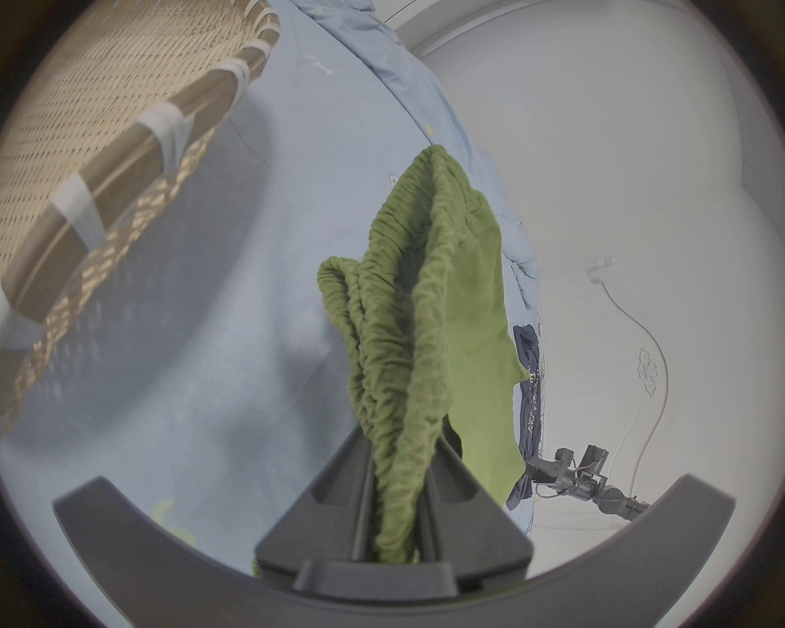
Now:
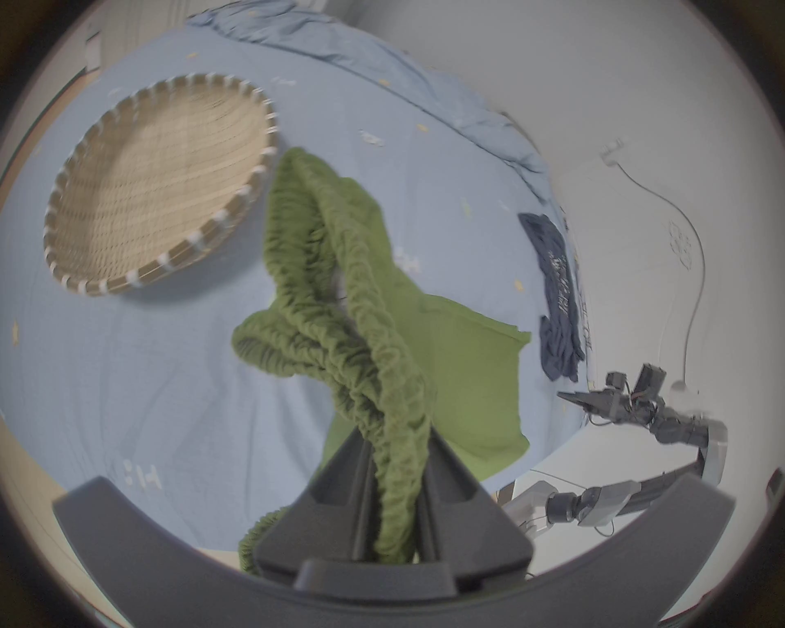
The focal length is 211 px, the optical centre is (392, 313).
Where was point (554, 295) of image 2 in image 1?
[526, 416]
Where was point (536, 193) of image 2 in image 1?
[524, 298]
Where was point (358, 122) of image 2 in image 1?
[393, 163]
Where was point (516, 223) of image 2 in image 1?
[511, 336]
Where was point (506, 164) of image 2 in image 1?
[508, 264]
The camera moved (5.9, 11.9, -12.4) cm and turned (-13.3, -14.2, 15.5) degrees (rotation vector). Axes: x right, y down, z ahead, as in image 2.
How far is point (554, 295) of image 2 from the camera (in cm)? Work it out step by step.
In image 1: (526, 416)
Lens distortion: too large to triangulate
Depth by eye ≈ 58.1 cm
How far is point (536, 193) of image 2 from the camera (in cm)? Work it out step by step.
In image 1: (524, 298)
Lens distortion: too large to triangulate
Depth by eye ≈ 72.7 cm
